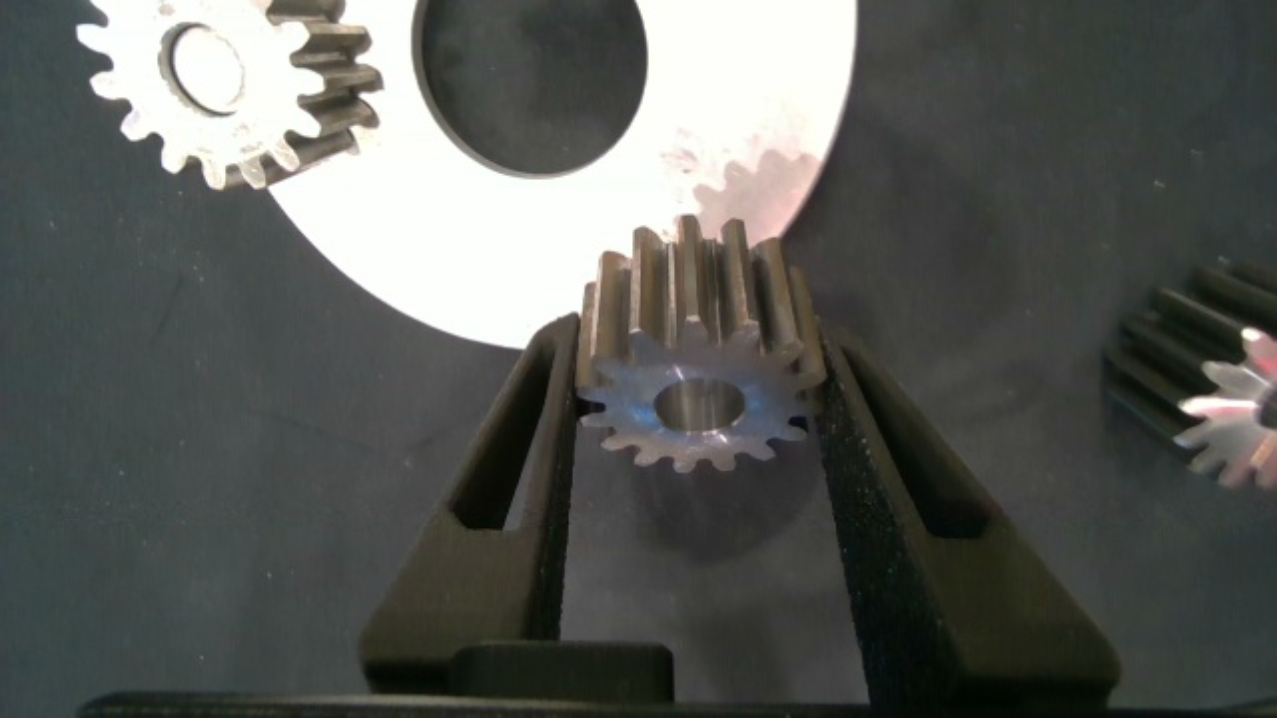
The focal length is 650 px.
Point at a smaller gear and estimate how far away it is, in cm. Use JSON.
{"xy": [697, 407], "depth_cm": 11.5}
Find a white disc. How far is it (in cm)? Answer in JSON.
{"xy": [769, 90], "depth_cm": 14.4}
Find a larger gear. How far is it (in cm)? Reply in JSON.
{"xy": [1228, 387], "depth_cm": 15.2}
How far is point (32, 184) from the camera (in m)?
0.157
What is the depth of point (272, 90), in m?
0.118
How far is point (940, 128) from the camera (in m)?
0.152
